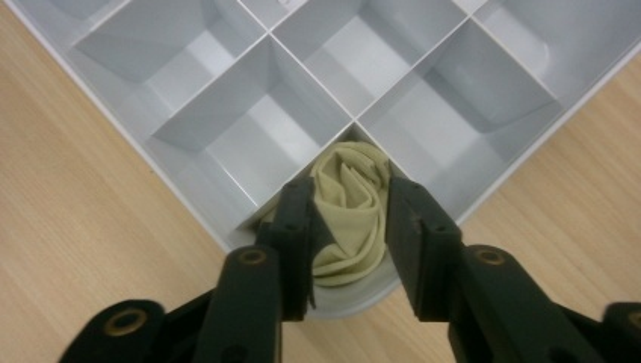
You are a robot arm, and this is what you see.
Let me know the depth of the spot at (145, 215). ~20.9 cm
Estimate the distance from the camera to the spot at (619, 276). ~20.2 cm
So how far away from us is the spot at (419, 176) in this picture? ~20.7 cm
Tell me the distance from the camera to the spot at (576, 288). ~20.1 cm
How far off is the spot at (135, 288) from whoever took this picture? ~20.4 cm
